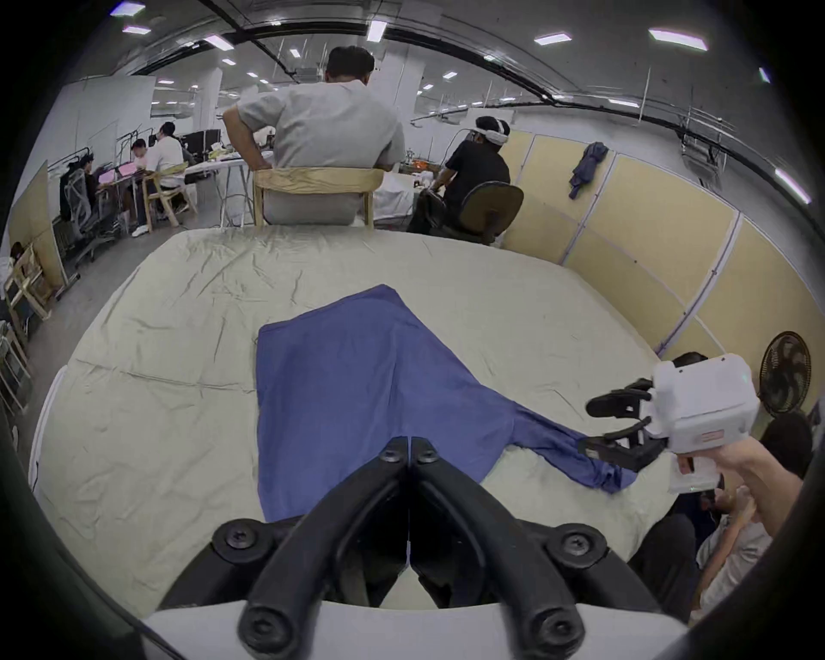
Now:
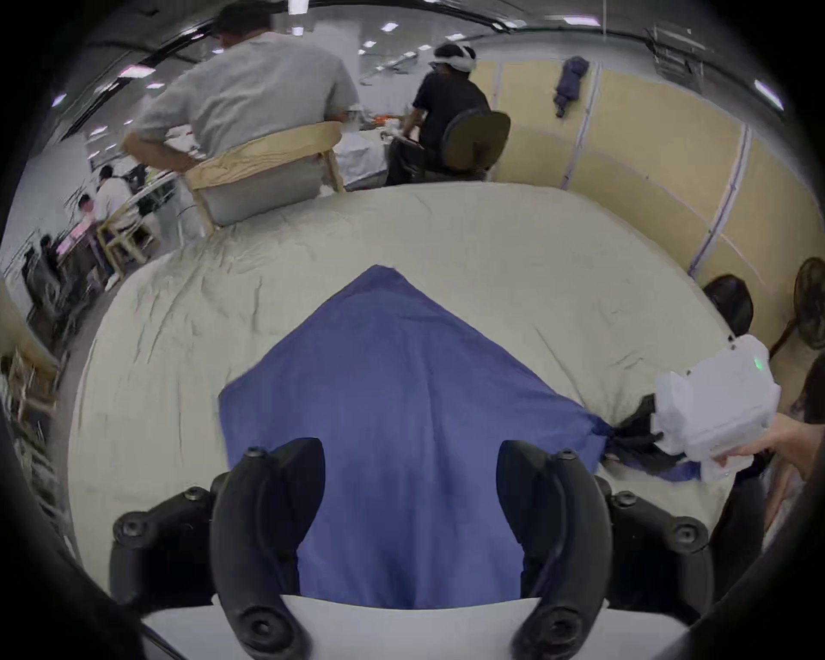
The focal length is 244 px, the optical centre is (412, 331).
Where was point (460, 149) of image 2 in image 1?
[475, 213]
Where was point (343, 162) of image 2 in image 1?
[377, 200]
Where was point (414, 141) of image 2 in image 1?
[440, 196]
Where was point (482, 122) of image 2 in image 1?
[498, 193]
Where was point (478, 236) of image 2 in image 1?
[462, 284]
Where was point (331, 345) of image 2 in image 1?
[343, 322]
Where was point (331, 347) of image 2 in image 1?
[342, 323]
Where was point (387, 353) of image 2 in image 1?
[377, 335]
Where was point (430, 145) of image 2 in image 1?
[453, 203]
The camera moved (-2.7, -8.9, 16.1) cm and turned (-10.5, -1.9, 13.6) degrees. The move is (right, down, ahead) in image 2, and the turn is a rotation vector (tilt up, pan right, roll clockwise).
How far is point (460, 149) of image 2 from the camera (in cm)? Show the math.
Same point in image 1: (475, 213)
Lens distortion: too large to triangulate
Depth by eye: about 100.5 cm
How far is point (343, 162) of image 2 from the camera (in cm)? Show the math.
Same point in image 1: (377, 200)
Lens distortion: too large to triangulate
Depth by eye: about 129.3 cm
